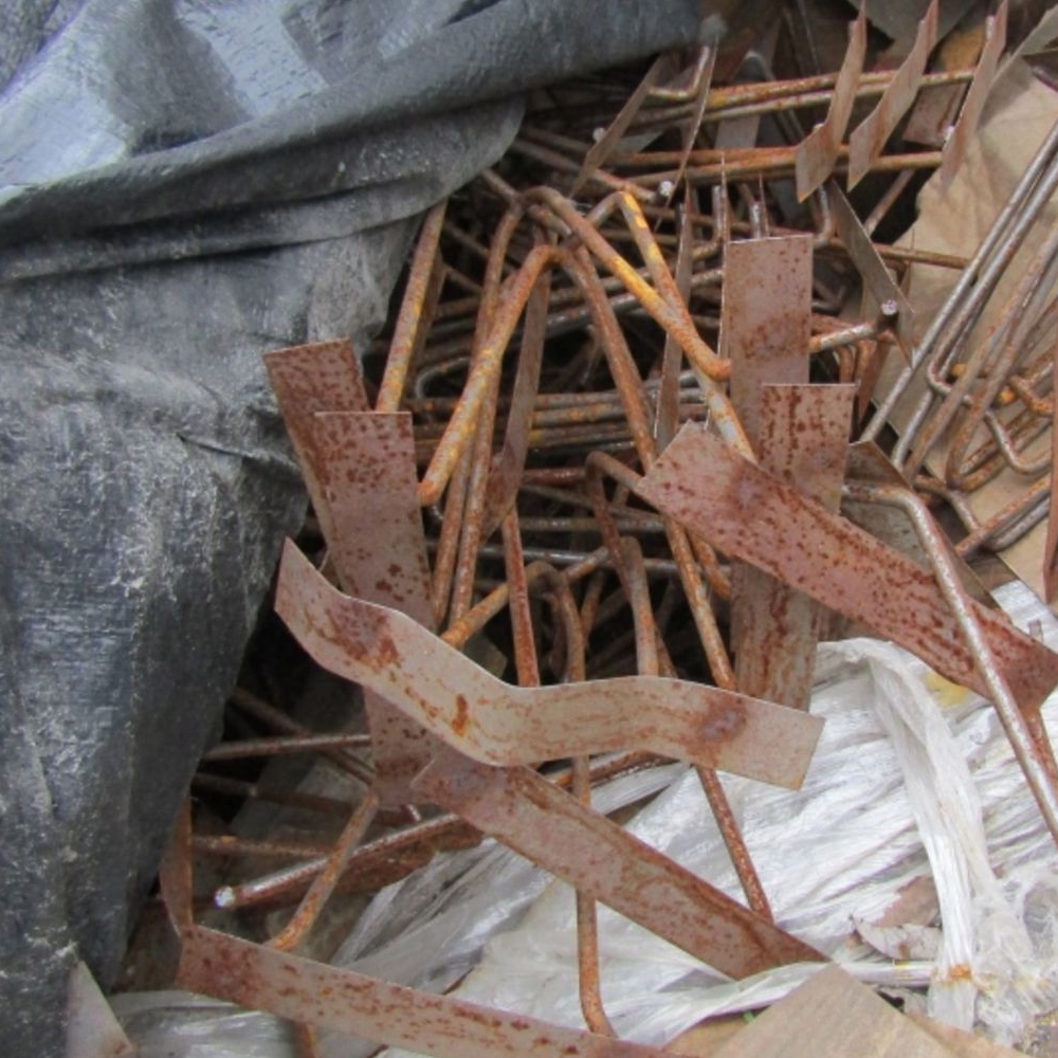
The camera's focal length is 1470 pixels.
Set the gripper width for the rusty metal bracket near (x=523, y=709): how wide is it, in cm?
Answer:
2.6 cm
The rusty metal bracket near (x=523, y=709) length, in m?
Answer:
0.186 m
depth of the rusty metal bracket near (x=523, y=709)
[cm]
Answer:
48.8 cm
